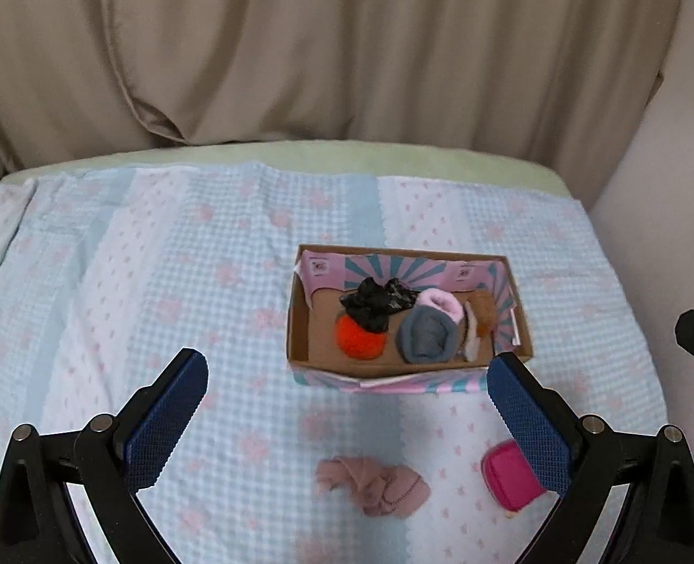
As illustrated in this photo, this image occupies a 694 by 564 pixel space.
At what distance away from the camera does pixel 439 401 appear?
45.5cm

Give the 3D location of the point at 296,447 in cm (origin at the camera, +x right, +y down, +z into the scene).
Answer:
(-6.7, 22.5, 40.9)

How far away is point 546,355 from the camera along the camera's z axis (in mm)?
489

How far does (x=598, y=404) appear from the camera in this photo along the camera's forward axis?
43.5 centimetres

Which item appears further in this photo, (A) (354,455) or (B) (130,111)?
(B) (130,111)

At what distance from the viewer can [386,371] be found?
1.246 feet

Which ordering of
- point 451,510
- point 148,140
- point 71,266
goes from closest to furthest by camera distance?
point 451,510, point 71,266, point 148,140

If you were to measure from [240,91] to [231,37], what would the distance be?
0.448ft

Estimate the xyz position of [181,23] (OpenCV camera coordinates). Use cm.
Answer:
(-33.8, -51.3, 45.7)

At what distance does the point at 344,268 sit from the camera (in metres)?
0.490

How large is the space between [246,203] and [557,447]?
2.110ft

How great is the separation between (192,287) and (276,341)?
17.7 centimetres

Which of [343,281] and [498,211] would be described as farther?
[498,211]

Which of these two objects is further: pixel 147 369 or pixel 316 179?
pixel 316 179

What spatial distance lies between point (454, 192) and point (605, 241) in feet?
1.884

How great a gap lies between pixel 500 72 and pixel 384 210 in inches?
19.33

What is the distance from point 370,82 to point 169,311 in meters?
0.660

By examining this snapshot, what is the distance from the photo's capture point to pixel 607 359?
0.478 m

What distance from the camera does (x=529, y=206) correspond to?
2.227 ft

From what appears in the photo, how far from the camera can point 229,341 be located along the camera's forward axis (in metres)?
0.480

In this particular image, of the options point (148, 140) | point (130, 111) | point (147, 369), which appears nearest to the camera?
point (147, 369)

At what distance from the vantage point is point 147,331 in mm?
472

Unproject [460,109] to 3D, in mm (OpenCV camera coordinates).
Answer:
(289, -432, 730)
